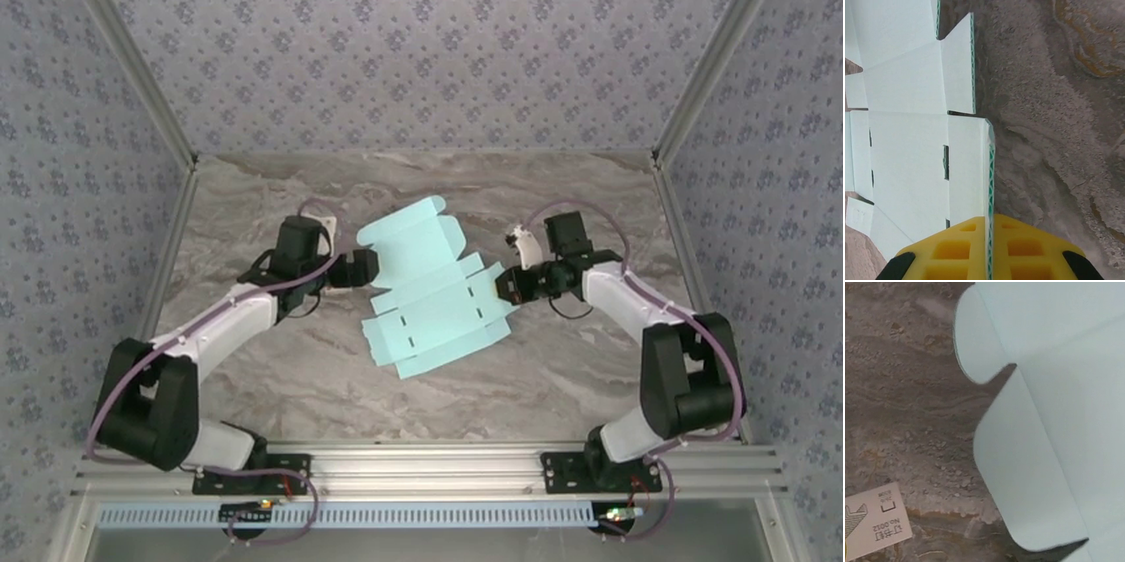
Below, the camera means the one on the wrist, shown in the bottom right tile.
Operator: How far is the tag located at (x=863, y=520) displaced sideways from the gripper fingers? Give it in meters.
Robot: left: 0.072m
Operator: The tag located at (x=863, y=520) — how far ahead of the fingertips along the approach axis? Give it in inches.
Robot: 2.4in
